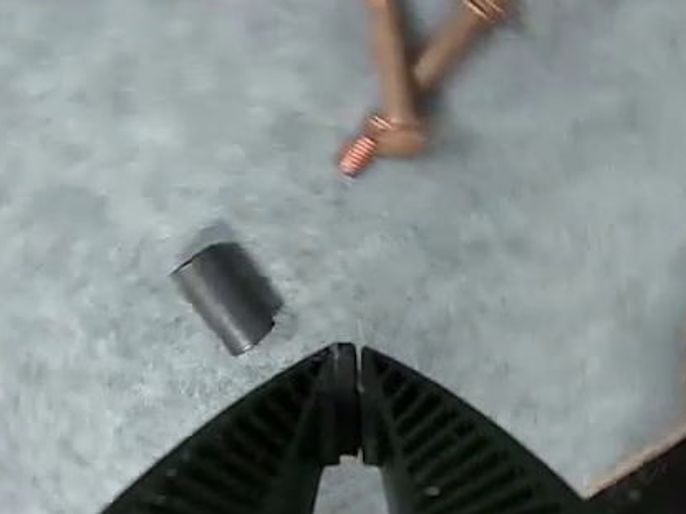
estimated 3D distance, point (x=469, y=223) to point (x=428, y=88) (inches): 2
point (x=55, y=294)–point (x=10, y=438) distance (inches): 2
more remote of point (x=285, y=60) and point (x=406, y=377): point (x=285, y=60)
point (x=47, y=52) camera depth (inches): 10
